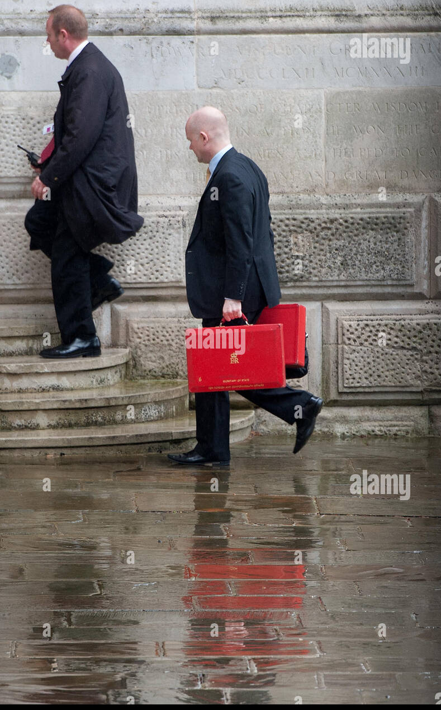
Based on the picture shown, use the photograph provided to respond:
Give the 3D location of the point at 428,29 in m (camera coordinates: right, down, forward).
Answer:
(1.36, -2.12, 14.27)

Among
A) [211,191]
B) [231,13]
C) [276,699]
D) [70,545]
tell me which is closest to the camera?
[276,699]

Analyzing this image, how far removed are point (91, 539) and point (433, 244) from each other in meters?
5.97

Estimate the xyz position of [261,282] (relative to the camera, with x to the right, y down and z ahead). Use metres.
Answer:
(0.22, -0.38, 11.49)

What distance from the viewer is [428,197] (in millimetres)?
14454

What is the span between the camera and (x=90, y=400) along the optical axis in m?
12.8

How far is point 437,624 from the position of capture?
7.10 metres

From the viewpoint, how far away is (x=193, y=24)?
1421 cm

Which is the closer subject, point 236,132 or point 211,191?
point 211,191

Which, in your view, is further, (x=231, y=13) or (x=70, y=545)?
(x=231, y=13)

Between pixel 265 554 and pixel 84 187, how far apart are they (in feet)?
15.2

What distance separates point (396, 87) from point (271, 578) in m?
6.88

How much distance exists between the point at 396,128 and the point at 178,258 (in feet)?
5.49

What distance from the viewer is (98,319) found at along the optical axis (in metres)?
14.5

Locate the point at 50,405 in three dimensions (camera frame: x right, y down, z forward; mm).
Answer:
(-990, 295, 12652)

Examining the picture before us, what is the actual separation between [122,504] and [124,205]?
3552 mm

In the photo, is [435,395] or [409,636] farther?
[435,395]

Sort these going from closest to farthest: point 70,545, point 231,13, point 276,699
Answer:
point 276,699, point 70,545, point 231,13

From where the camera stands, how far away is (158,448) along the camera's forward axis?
12.7 metres

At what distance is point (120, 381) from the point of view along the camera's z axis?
14021 millimetres

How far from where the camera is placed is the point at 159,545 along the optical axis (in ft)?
29.3

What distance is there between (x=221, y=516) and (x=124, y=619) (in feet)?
8.96

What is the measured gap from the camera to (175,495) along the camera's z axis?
419 inches
